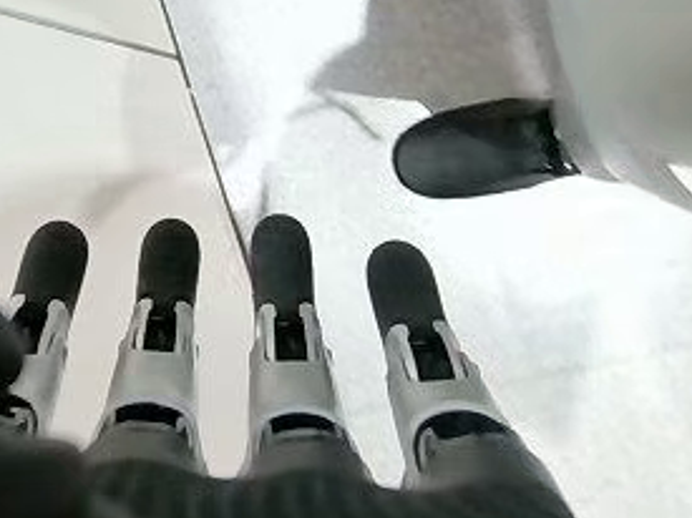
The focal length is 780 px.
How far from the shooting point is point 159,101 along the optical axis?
1.475ft

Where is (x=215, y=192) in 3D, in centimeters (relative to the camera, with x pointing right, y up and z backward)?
(-8.4, 4.1, -51.2)

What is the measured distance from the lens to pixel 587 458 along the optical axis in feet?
2.017

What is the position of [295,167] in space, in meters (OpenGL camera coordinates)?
(-0.036, 0.066, -0.587)

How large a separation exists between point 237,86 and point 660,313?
323 millimetres

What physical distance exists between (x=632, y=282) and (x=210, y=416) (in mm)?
326

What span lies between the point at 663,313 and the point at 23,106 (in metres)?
0.465

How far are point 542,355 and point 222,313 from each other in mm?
244

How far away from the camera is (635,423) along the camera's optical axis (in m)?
0.612

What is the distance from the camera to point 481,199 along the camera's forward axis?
23.38 inches

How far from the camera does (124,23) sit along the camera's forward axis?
41.9 centimetres

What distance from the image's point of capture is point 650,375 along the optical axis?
608 millimetres

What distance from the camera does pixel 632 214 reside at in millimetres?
594

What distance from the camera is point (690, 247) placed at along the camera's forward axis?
1.957ft

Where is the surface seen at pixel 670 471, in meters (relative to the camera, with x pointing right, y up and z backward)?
(0.203, -0.129, -0.615)

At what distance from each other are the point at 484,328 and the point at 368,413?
10.2 cm

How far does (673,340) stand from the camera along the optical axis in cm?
60.5

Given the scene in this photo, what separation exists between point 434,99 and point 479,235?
0.100m
